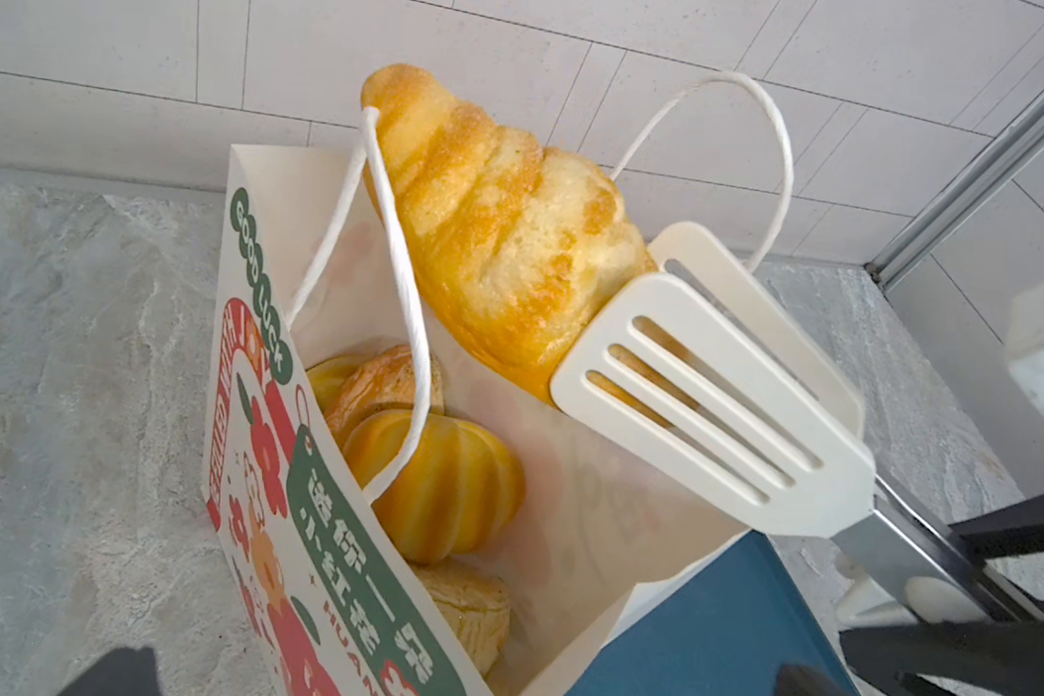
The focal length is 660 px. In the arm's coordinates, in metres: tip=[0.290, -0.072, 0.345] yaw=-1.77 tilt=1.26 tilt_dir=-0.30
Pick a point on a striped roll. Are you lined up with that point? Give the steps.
Striped roll: at (442, 481)
Going straight down, the gripper lands: below the image
Offset right in the image ≈ 0.047 m
Offset up in the image ≈ 0.133 m
Image right, in the arm's axes = (cos(yaw), sin(yaw)) = (cos(-1.77), sin(-1.77)) = (-0.198, -0.980)
Image up, in the arm's axes = (-sin(yaw), cos(yaw)) = (0.980, -0.198)
Move = offset right × image right + offset up × image up = 0.047 × (-0.198, -0.980) + 0.133 × (0.980, -0.198) = (0.121, -0.072) m
New position = tip + move = (0.290, -0.072) + (0.121, -0.072) = (0.411, -0.144) m
Length of the move = √(0.121² + (-0.072)²) = 0.141 m
Lined up (within 0.02 m)? 0.141 ≥ 0.02, so no
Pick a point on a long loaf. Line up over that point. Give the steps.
Long loaf: at (495, 224)
Going straight down, the gripper lands: below the image
Offset right in the image ≈ 0.008 m
Offset up in the image ≈ 0.093 m
Image right, in the arm's axes = (cos(yaw), sin(yaw)) = (cos(-1.77), sin(-1.77)) = (-0.198, -0.980)
Image up, in the arm's axes = (-sin(yaw), cos(yaw)) = (0.980, -0.198)
Move = offset right × image right + offset up × image up = 0.008 × (-0.198, -0.980) + 0.093 × (0.980, -0.198) = (0.090, -0.026) m
New position = tip + move = (0.290, -0.072) + (0.090, -0.026) = (0.380, -0.098) m
Length of the move = √(0.090² + (-0.026)²) = 0.094 m
Already lined up (within 0.02 m)? 0.094 ≥ 0.02, so no
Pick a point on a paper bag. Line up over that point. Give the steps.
Paper bag: at (586, 543)
Going straight down, the gripper lands: below the image
Offset right in the image ≈ 0.114 m
Offset up in the image ≈ 0.111 m
Image right, in the arm's axes = (cos(yaw), sin(yaw)) = (cos(-1.77), sin(-1.77)) = (-0.198, -0.980)
Image up, in the arm's axes = (-sin(yaw), cos(yaw)) = (0.980, -0.198)
Move = offset right × image right + offset up × image up = 0.114 × (-0.198, -0.980) + 0.111 × (0.980, -0.198) = (0.086, -0.134) m
New position = tip + move = (0.290, -0.072) + (0.086, -0.134) = (0.376, -0.206) m
Length of the move = √(0.086² + (-0.134)²) = 0.159 m
Already lined up (within 0.02 m)? 0.159 ≥ 0.02, so no
